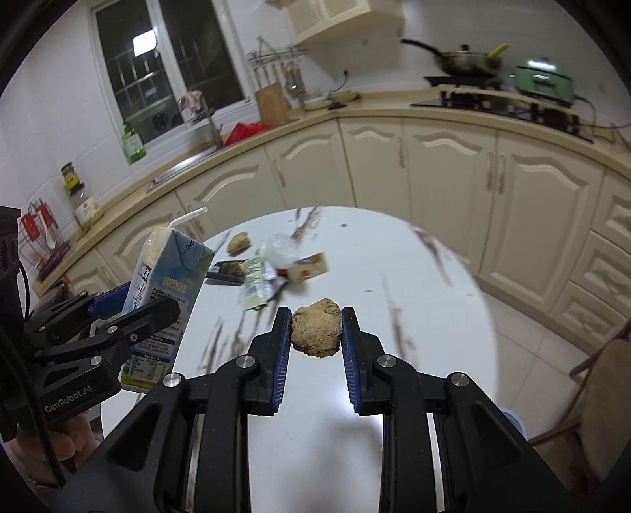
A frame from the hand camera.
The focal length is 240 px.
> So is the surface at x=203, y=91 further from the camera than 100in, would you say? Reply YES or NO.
NO
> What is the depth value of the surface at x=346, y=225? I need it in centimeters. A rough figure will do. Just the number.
40
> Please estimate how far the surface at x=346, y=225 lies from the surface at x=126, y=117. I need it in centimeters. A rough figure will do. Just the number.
160
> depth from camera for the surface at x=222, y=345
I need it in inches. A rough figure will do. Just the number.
11
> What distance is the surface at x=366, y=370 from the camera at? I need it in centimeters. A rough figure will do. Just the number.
8
